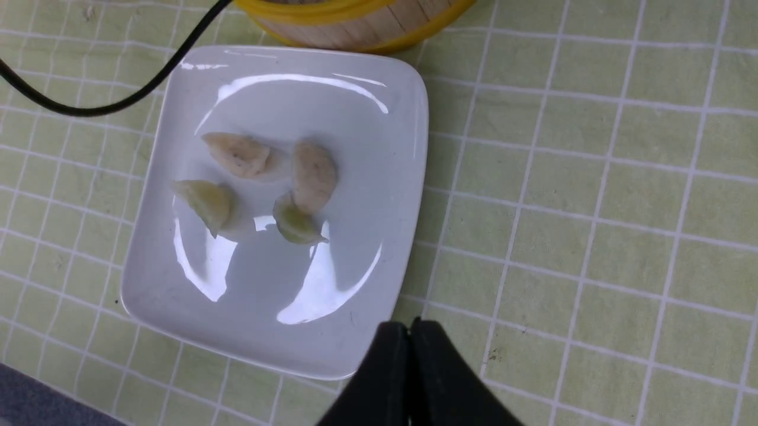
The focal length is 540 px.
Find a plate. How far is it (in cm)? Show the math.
Pixel: (280, 303)
Endpoints: (243, 360), (316, 50)
Size in pixels = √((316 − 243)² + (360 − 50)²) = 318 px
Physical size ≈ 23.7 cm
Distance from the camera = focal length × physical size / size in pixels = 540 × 23.7 / 318 = 40.2 cm
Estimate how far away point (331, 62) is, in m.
0.403
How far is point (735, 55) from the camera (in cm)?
32.8
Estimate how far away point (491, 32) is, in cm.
38.3
